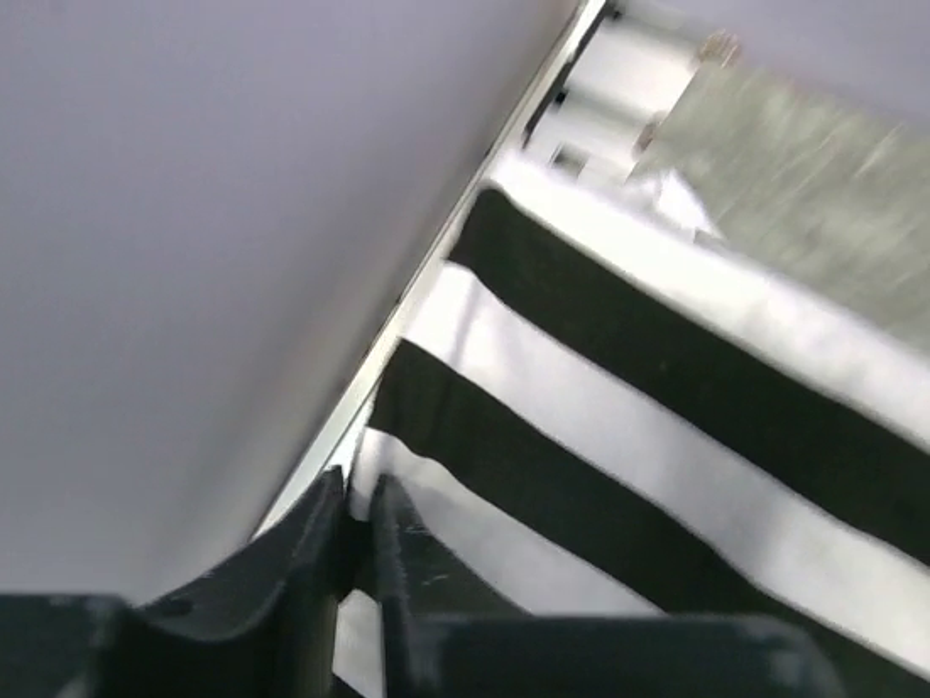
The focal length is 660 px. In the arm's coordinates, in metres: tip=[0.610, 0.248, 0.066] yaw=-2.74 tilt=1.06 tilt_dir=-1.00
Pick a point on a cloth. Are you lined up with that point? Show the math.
Cloth: at (634, 426)
Where the gripper would land, going straight down: (360, 488)
Offset right in the image ≈ 0.059 m
Offset up in the image ≈ 0.013 m
Image right, in the arm's axes = (cos(yaw), sin(yaw)) = (cos(-2.74), sin(-2.74)) = (-0.920, -0.391)
Image up, in the arm's axes = (-sin(yaw), cos(yaw)) = (0.391, -0.920)
Move = offset right × image right + offset up × image up = 0.059 × (-0.920, -0.391) + 0.013 × (0.391, -0.920) = (-0.049, -0.035) m
Target = tip + move = (0.610, 0.248) + (-0.049, -0.035) = (0.561, 0.213) m
Length of the move = √((-0.049)² + (-0.035)²) = 0.060 m
Lined up (within 0.02 m)? 0.060 ≥ 0.02, so no
